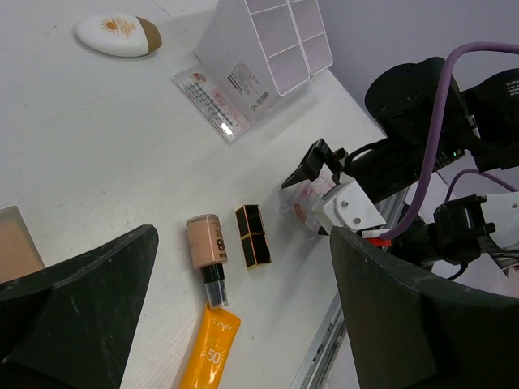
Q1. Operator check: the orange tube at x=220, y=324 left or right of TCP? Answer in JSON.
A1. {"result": "left"}

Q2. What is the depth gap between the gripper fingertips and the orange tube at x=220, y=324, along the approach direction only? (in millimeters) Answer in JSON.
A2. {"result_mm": 23}

